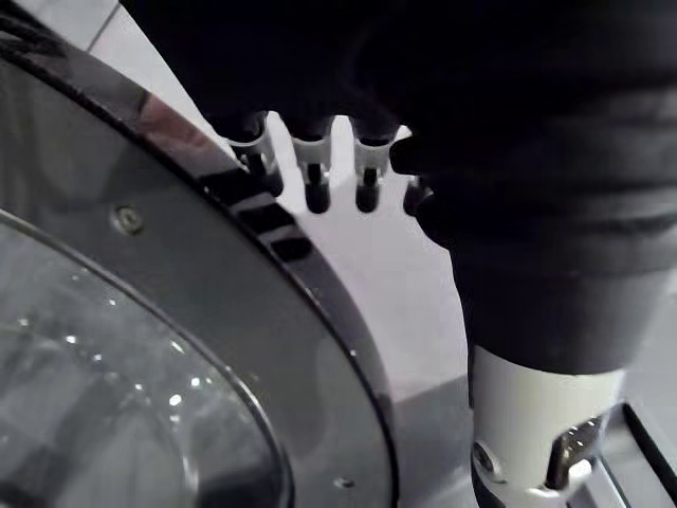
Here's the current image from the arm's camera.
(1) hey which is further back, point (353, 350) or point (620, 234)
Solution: Point (353, 350), it's more distant.
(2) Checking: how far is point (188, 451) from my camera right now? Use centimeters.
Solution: Estimated at 13.1 centimeters.
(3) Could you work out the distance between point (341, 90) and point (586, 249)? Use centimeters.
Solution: Roughly 5.0 centimeters.
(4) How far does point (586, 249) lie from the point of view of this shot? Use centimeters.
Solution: It's 4.8 centimeters away.
